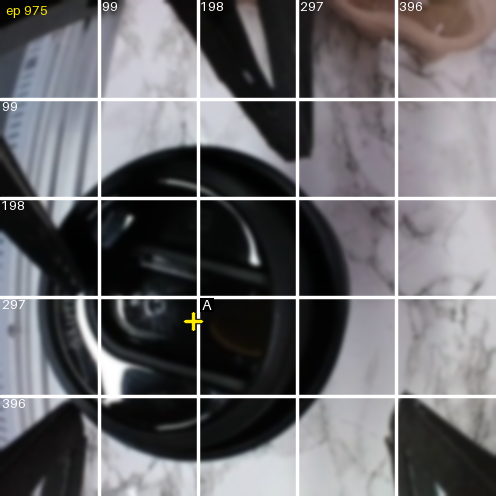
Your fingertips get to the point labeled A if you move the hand one centimetre to the left, four centimetres up and zero centimetres forward.
